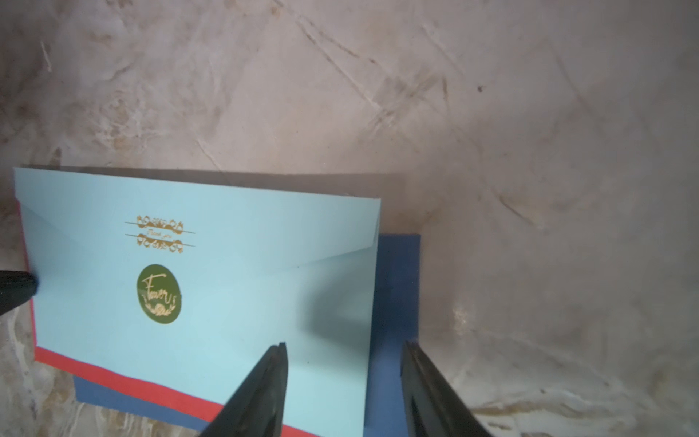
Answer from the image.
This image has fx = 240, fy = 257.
Tell me the distance from the camera to the point at [130, 97]. Answer in centimeters. Format: JSON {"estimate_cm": 12.6}
Tell me the distance from the camera to the point at [439, 138]. Answer in centimeters. Format: JSON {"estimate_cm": 9.8}
Tell me the distance from the camera to the point at [422, 279]. Answer in centimeters. Format: JSON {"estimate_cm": 10.6}
Tell me the distance from the camera to the point at [275, 223]. Answer in centimeters. Format: JSON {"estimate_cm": 11.1}
